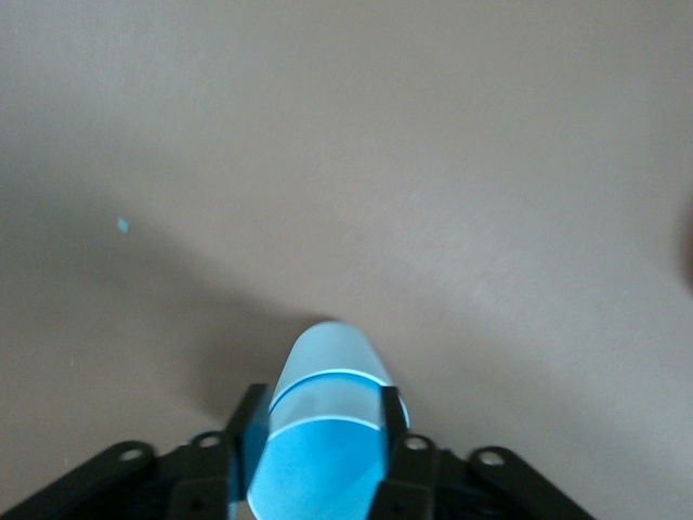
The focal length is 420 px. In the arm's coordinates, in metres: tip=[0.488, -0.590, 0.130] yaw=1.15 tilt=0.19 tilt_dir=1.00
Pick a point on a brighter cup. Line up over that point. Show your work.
Brighter cup: pixel (324, 481)
Going straight down, the gripper lands at: (323, 421)
Error right in the picture ≈ -0.001 m
Error up in the picture ≈ -0.022 m
Picture right, in the arm's axes = (cos(yaw), sin(yaw)) = (cos(1.15), sin(1.15)) = (0.408, 0.913)
Picture up, in the arm's axes = (-sin(yaw), cos(yaw)) = (-0.913, 0.408)
Move = error right * picture right + error up * picture up = -0.001 * (0.408, 0.913) + (-0.022) * (-0.913, 0.408) = (0.020, -0.010) m
Goal = tip + move = (0.488, -0.590) + (0.020, -0.010) = (0.508, -0.600) m
Distance to move = sqrt(0.020^2 + (-0.010)^2) = 0.022 m
Lined up to begin with (within 0.02 m)? 0.022 >= 0.02, so no
